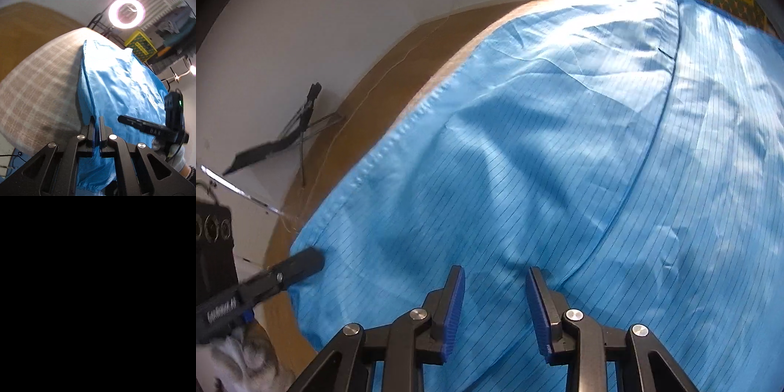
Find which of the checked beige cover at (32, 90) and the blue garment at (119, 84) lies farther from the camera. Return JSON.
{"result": "blue garment"}

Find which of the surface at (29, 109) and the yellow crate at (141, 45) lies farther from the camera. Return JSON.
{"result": "yellow crate at (141, 45)"}

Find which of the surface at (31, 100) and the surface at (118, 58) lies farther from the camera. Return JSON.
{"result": "surface at (118, 58)"}

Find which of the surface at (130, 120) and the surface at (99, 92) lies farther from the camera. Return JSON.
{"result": "surface at (99, 92)"}

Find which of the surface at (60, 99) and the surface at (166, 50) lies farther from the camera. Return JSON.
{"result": "surface at (166, 50)"}

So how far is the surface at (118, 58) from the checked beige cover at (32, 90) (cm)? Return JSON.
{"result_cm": 35.8}

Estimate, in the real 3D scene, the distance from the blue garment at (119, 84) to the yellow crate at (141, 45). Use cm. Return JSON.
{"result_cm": 86.1}

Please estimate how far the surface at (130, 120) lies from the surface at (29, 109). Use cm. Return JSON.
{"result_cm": 17.6}

